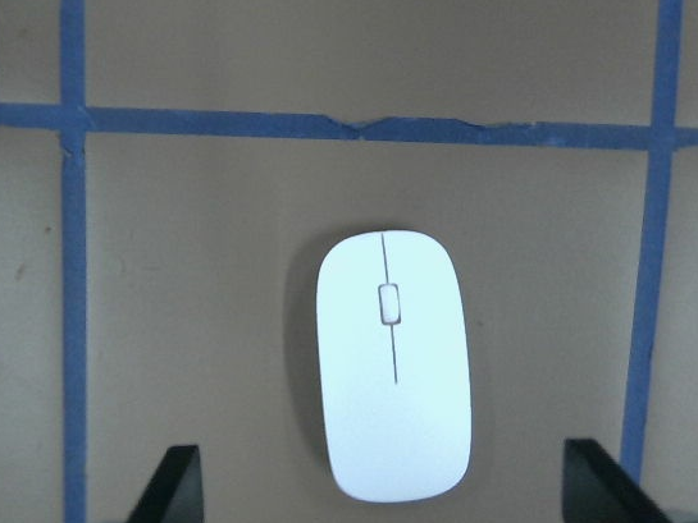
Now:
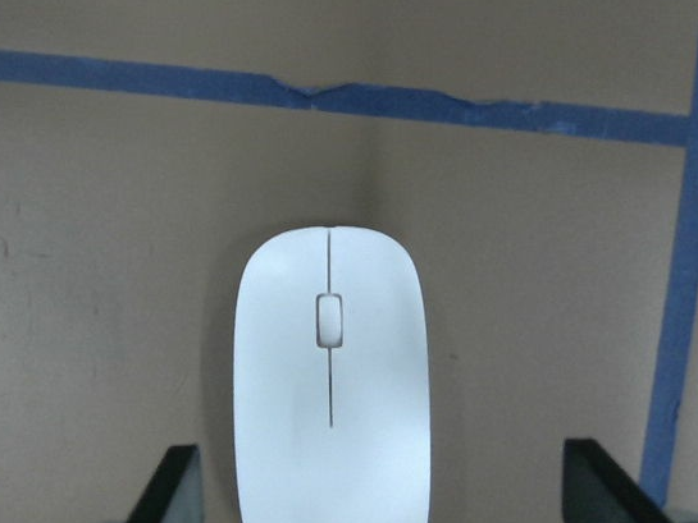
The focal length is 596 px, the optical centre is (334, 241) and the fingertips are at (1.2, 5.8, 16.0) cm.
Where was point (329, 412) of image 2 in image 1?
[394, 373]
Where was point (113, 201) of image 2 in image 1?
[207, 222]
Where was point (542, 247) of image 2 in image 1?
[543, 235]
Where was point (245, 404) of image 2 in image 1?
[329, 373]
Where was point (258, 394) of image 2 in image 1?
[338, 364]
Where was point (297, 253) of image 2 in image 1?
[360, 253]
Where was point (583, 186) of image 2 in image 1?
[572, 186]
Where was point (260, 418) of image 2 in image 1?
[341, 383]
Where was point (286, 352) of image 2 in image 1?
[358, 329]
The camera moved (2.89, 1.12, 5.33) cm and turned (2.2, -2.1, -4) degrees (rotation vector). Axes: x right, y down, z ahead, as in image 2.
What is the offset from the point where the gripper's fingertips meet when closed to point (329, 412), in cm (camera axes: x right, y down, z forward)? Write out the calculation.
In image 1: (394, 373)
Lens distortion: small
Without the rotation = (394, 373) rotated by (-2.2, 2.1, 4) degrees = (407, 403)
Parallax in x = 407 - 329 = 78 px
Pixels from centre = 407 - 334 = 73 px
Depth = (focal length · move right - pixels from centre · move ahead) / parallax = (596 · 2.89 - 73 · 5.33) / 78 = (1722.44 - 389.09) / 78 = 1333.35 / 78 = 17.1 cm
Right of the camera = (x - centre x) · depth / focal length = (329 - 334) · 17.1 / 596 = -0.1 cm
Down from the camera = (y - centre y) · depth / focal length = (412 - 241) · 17.1 / 596 = 4.9 cm
From the fingertips = (right, down, depth) - fingertips = (-0.1, 4.9, 17.1) - (1.2, 5.8, 16.0) = (-1.3, -0.9, 1.1) cm
Between the fingers? maybe
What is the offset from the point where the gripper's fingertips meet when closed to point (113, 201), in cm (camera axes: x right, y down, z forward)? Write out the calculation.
In image 1: (207, 222)
Lens distortion: small
Without the rotation = (207, 222) rotated by (-2.2, 2.1, 4) degrees = (231, 237)
Parallax in x = 231 - 113 = 118 px
Pixels from centre = 231 - 334 = -103 px
Depth = (focal length · move right - pixels from centre · move ahead) / parallax = (596 · 2.89 - (-103) · 5.33) / 118 = (1722.44 - (-548.99)) / 118 = 2271.43 / 118 = 19.2 cm
Right of the camera = (x - centre x) · depth / focal length = (113 - 334) · 19.2 / 596 = -7.1 cm
Down from the camera = (y - centre y) · depth / focal length = (201 - 241) · 19.2 / 596 = -1.3 cm
From the fingertips = (right, down, depth) - fingertips = (-7.1, -1.3, 19.2) - (1.2, 5.8, 16.0) = (-8.3, -7.1, 3.2) cm
Between the fingers? no
